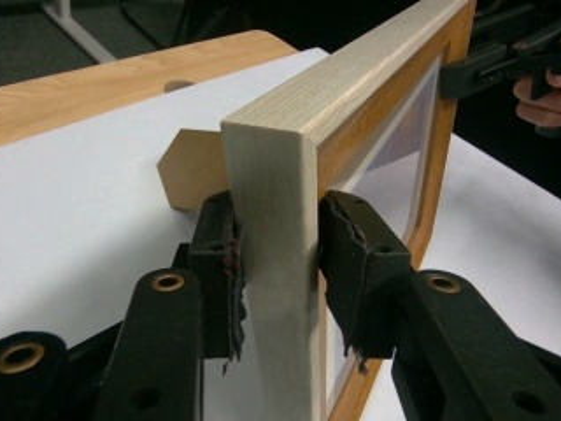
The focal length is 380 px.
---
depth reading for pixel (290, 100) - 9.4 cm.
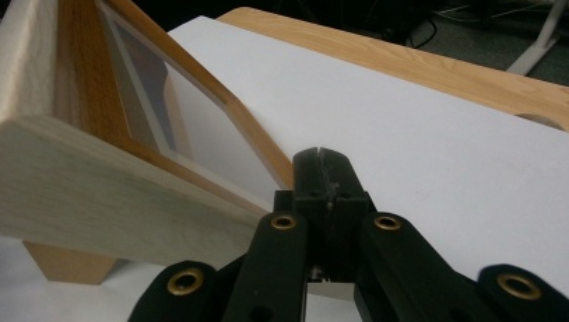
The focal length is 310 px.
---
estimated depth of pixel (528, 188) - 22.6 cm.
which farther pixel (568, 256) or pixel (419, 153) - Pixel (419, 153).
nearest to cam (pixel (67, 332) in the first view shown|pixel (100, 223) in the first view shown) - Pixel (67, 332) in the first view shown.
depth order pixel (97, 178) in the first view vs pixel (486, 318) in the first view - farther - Pixel (97, 178) in the first view.
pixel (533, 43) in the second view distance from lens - 135.9 cm.
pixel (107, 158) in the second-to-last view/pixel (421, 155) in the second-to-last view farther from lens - Pixel (107, 158) in the second-to-last view.
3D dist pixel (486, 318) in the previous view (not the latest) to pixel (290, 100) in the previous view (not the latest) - 6.2 cm.
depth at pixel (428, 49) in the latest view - 150.8 cm.
